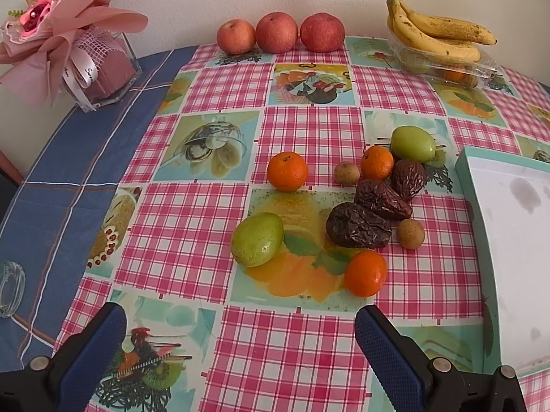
Q1. For the green fruit at (257, 239) and the wrapped bouquet at (68, 26), which is farther from the camera?
A1. The wrapped bouquet is further away.

Q2. what is distance of the worktop at (162, 222) to the camera
A2. About 281 mm.

Q3. How wide do my fingers need to spread to hold the green fruit at (257, 239)?
A3. It's about 50 mm across.

